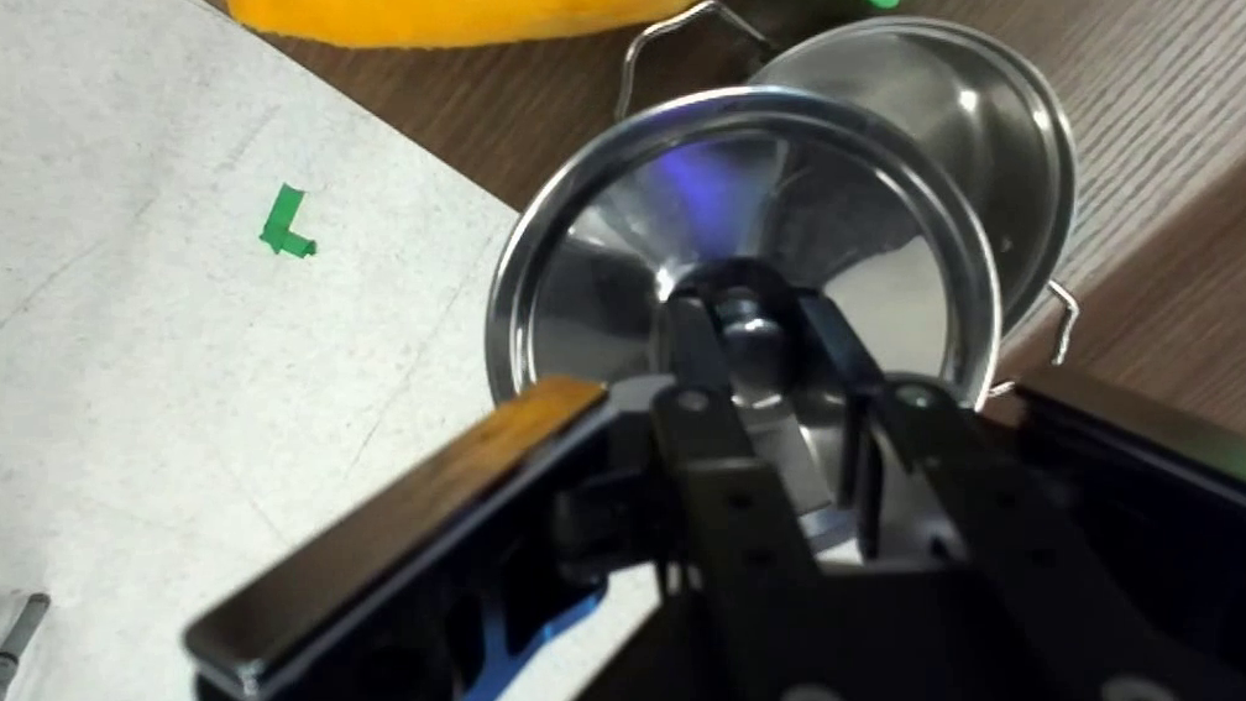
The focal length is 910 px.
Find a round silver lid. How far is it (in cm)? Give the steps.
Location: (754, 171)
Endpoints: (509, 242), (987, 247)
Span in pixels = √((987 − 509)² + (247 − 242)²) = 478 px
Actual span ≈ 8.9 cm
Depth = focal length × actual span ÷ span in pixels = 910 × 8.9 ÷ 478 = 16.9 cm
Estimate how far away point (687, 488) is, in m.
0.106
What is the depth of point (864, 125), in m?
0.164
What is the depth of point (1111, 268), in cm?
25.8
